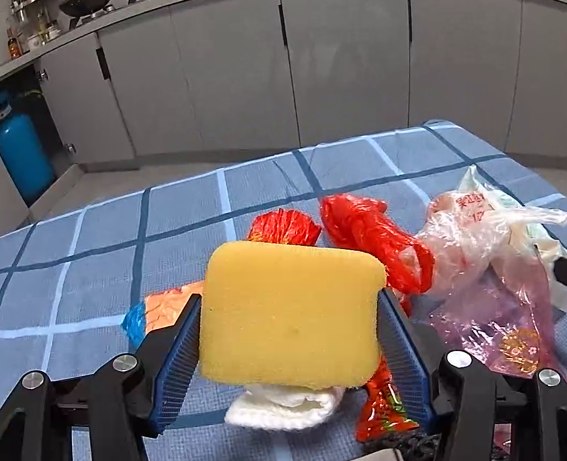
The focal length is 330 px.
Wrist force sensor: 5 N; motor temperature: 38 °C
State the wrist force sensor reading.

The wrist force sensor reads 5 N.

Has point column 395, row 67 got more than 700 mm of space between it and the camera? Answer in JSON.

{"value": true}

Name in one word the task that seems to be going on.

Picking

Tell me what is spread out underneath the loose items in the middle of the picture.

It is a blue cloth with a checked pattern.

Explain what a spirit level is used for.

A spirit level is used to check whether a surface is exactly horizontal or vertical.

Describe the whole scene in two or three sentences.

A yellow, sponge-like block sits between dark gripper fingers in front of a surface covered with a blue checked cloth. Behind it are crumpled wrappers in red, orange, white and pink. Grey cabinet doors and a blue container stand in the background.

